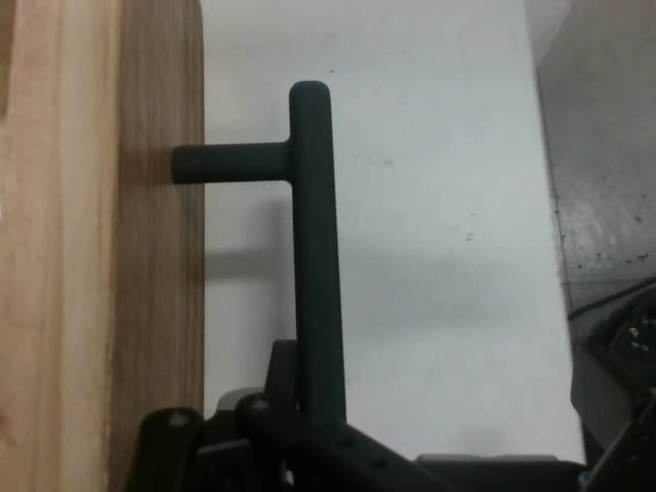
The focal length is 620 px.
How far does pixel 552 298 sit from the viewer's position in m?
0.275

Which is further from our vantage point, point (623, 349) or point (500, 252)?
point (623, 349)

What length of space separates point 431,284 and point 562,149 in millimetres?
755

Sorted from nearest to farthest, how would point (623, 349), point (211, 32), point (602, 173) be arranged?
point (211, 32)
point (623, 349)
point (602, 173)

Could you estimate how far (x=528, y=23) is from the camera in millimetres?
310

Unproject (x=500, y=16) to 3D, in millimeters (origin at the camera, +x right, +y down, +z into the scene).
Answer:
(85, -113, 310)

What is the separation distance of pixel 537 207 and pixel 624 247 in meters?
0.709

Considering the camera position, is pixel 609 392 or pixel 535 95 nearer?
pixel 609 392

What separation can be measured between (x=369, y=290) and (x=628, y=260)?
752 mm

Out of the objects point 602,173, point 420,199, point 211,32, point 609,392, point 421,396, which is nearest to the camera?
point 609,392

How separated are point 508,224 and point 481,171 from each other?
2.8 centimetres

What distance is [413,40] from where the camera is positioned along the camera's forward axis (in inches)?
12.12

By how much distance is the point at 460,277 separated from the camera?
0.279 metres

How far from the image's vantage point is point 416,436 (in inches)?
10.35

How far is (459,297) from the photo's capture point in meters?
0.276

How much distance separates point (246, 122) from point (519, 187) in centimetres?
13.2

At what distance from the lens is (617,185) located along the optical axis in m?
0.933

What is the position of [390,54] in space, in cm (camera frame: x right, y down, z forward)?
(3.0, -9.4, 30.6)

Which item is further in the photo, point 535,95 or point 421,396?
point 535,95

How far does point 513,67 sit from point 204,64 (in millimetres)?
150

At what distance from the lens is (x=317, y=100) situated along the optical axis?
7.66 inches

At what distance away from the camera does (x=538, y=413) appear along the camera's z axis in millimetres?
264

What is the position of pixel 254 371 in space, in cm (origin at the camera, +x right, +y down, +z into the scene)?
(-3.2, 5.5, 27.0)
